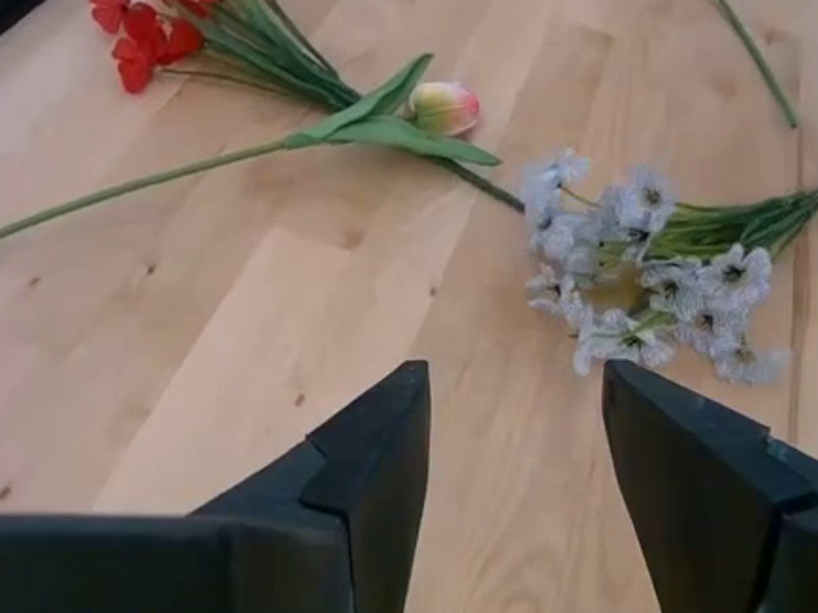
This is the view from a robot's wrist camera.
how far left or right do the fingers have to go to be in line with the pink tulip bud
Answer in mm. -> left: 21 mm
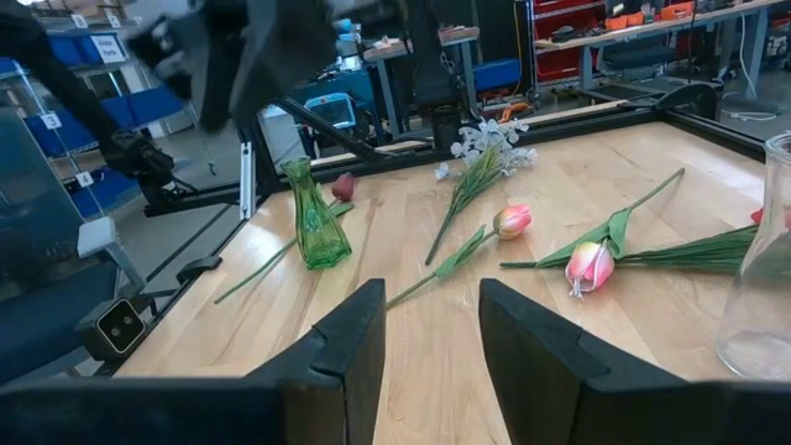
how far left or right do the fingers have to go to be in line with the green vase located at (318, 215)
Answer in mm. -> left: 106 mm
